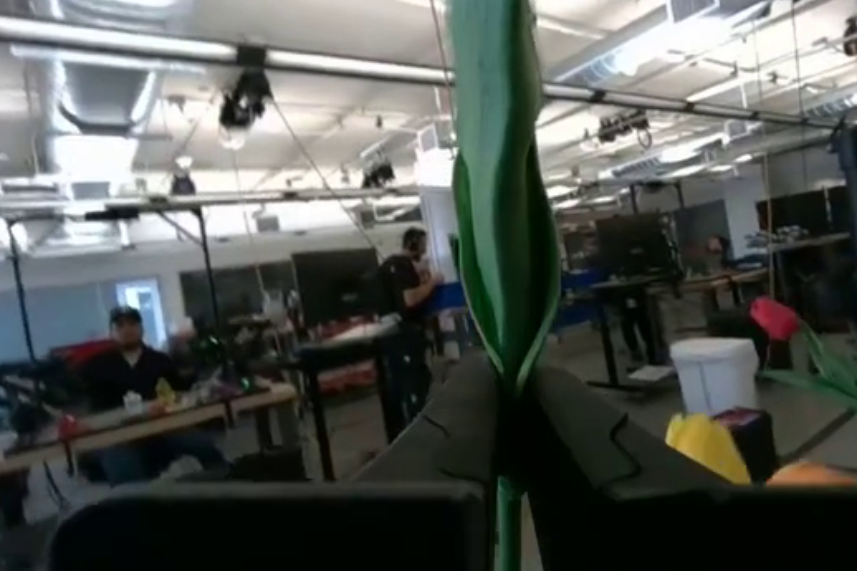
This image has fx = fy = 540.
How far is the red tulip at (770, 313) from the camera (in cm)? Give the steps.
True size ≈ 4.9 cm
Opposite edges: (756, 299), (792, 335)
Size in pixels = √((792 - 756)² + (335 - 299)²) = 51 px
Distance from the camera = focal length × true size / size in pixels = 540 × 4.9 / 51 = 51.9 cm
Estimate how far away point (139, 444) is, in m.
2.473
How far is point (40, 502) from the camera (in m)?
2.330
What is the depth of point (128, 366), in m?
2.603
